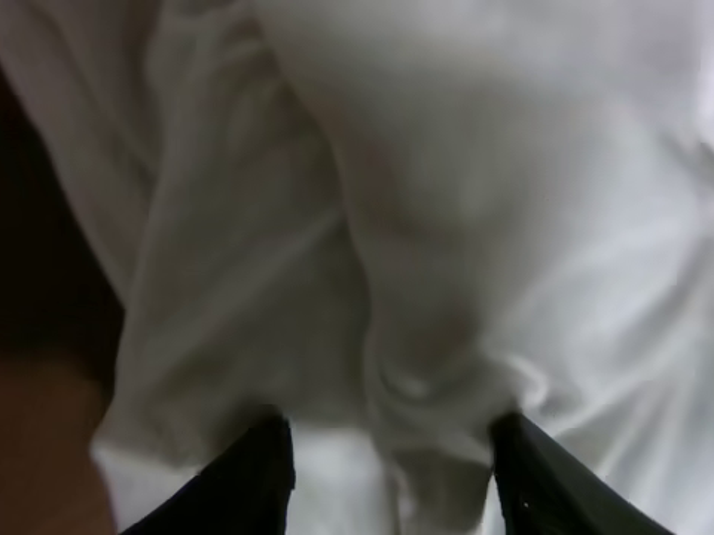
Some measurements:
Give me the range from the camera to the white cloth @ <510, 223>. Give it in inches. Answer in a sentence.
=> I'd say 4.6in.
Is distance camera to the spot at pixel <75, 427> smaller than 2.3in?
=> No
What distance is there between the spot at pixel <509, 274> and the spot at pixel <85, 80>, in inches? Tell me briefly.
=> ~4.0in
What's the range from the camera to the spot at pixel <509, 274>, in inches? Tell me briefly.
=> Roughly 4.5in.
